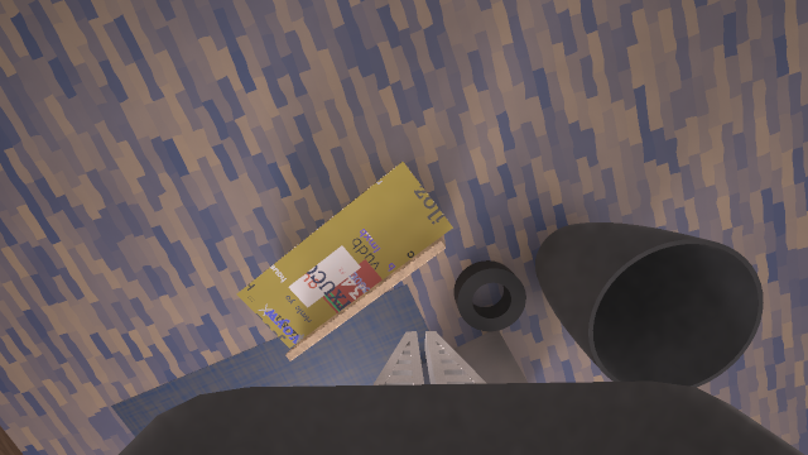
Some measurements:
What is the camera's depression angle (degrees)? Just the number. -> 77
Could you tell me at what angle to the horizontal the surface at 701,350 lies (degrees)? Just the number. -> 89
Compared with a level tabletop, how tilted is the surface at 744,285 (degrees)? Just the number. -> 90
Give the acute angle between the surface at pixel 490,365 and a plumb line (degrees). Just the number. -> 0
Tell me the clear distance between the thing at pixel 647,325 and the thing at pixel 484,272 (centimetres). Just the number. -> 1.2
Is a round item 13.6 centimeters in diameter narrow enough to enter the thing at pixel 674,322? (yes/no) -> no
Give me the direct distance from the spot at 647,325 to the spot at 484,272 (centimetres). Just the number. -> 11.9
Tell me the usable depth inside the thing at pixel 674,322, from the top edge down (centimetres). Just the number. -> 9.1
